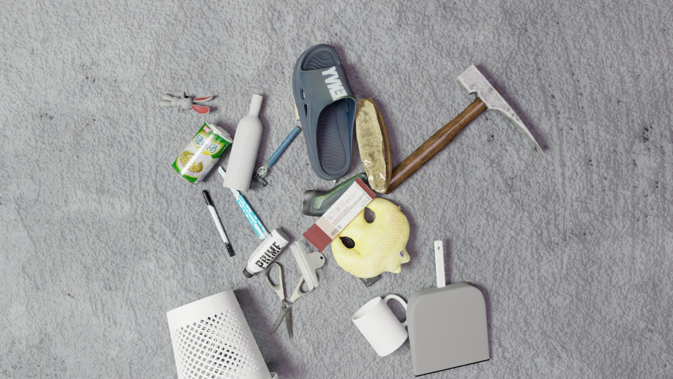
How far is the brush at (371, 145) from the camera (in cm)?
95.4
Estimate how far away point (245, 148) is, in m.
0.95
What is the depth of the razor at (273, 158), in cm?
99.3
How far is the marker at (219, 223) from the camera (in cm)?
101.4
